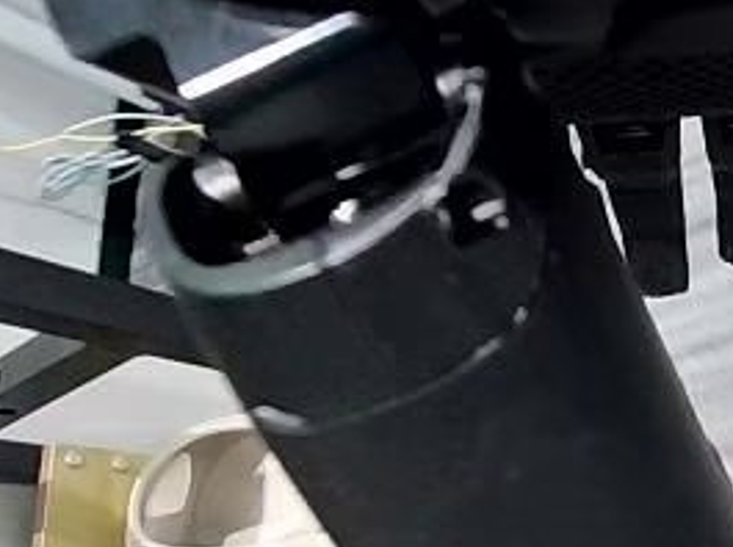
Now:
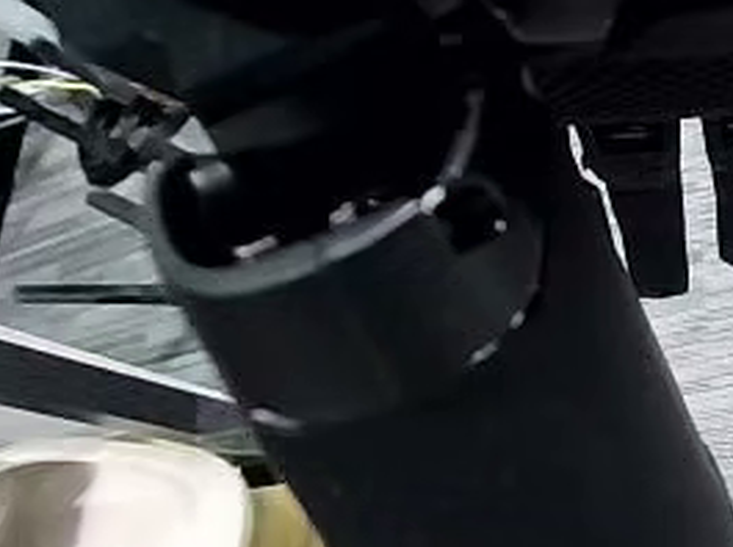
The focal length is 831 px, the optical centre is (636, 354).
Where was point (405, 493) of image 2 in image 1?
on the gripper
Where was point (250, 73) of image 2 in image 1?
on the gripper
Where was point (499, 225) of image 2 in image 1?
on the gripper
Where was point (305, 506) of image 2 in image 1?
on the gripper
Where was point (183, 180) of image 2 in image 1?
on the gripper
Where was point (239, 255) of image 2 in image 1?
on the gripper
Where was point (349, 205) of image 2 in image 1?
on the gripper
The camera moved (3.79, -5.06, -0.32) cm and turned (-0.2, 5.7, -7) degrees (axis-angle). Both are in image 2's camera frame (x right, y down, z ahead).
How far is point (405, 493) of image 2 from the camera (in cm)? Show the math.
Match in image 1: it moves with the camera, so can't triangulate
Estimated depth ≈ 7.8 cm
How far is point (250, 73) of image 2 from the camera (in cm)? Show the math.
Match in image 1: it moves with the camera, so can't triangulate
Estimated depth ≈ 6.2 cm
